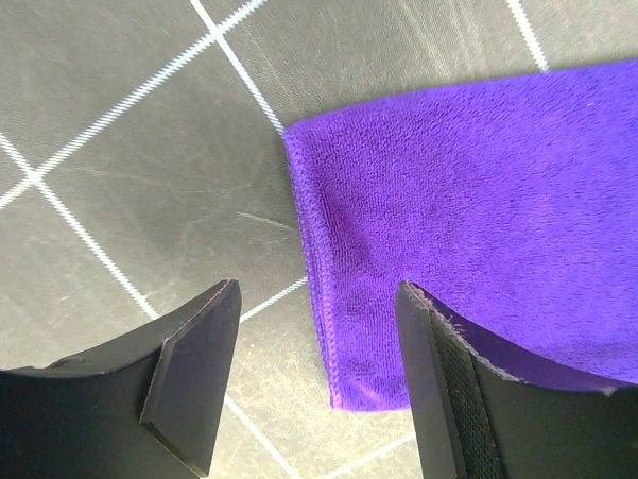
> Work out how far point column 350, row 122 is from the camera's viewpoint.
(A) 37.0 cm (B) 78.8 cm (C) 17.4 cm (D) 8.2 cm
C
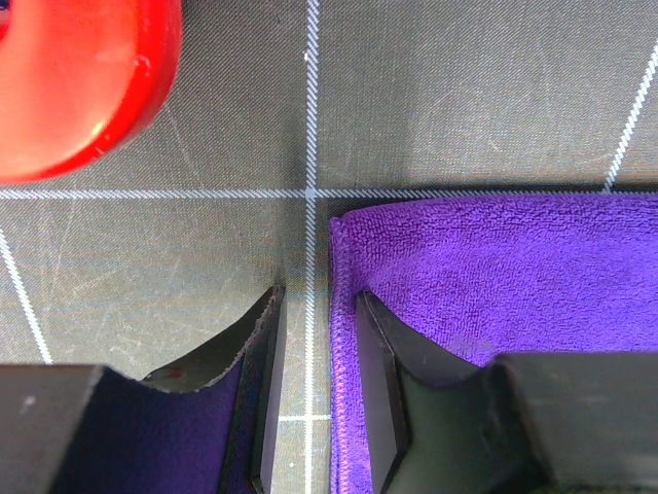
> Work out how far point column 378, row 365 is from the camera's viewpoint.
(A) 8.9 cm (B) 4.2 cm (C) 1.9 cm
A
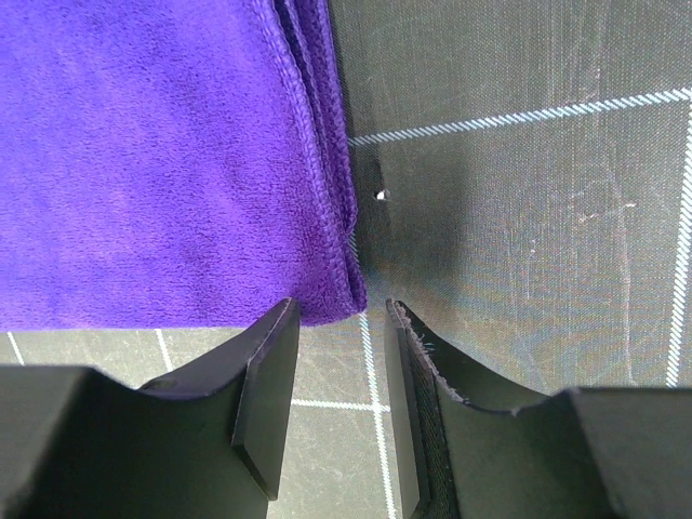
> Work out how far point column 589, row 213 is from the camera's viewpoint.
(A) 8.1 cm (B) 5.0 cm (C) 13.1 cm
C
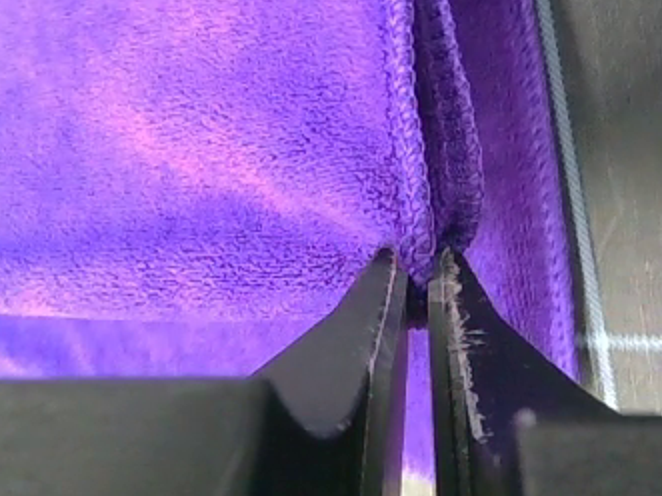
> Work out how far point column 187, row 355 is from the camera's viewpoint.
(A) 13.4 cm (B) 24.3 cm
B
